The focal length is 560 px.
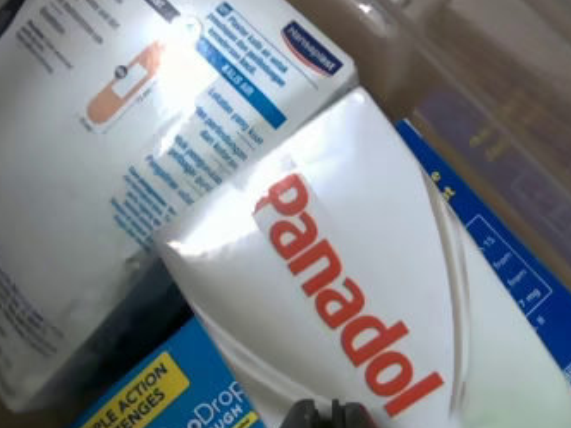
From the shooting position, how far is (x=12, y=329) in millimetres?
128

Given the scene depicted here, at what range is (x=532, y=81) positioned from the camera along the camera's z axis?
0.156 m

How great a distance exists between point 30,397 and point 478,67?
143mm

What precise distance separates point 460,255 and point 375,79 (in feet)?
0.279

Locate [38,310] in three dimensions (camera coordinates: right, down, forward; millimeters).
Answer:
(-53, 21, 127)

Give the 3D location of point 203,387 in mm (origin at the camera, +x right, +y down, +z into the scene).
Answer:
(-18, 39, 126)

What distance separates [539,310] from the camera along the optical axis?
0.116m

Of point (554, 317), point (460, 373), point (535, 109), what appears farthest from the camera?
point (535, 109)

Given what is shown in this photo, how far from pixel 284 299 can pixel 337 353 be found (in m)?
0.013

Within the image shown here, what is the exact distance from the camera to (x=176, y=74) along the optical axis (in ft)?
0.414

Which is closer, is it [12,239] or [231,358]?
[231,358]

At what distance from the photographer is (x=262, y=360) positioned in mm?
97

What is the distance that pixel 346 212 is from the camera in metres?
0.097

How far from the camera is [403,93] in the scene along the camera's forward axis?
0.533 feet

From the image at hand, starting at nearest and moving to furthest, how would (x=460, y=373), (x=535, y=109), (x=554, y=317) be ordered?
1. (x=460, y=373)
2. (x=554, y=317)
3. (x=535, y=109)

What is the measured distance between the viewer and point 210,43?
0.412ft

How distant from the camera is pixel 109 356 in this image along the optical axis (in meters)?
0.134

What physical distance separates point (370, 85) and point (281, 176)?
77 mm

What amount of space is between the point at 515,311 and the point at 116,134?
91mm

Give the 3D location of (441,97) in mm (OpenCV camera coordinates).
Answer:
(46, -34, 160)

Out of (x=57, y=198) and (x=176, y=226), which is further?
(x=57, y=198)

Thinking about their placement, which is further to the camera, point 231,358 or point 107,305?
point 107,305

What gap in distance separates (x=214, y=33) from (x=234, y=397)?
0.265 ft
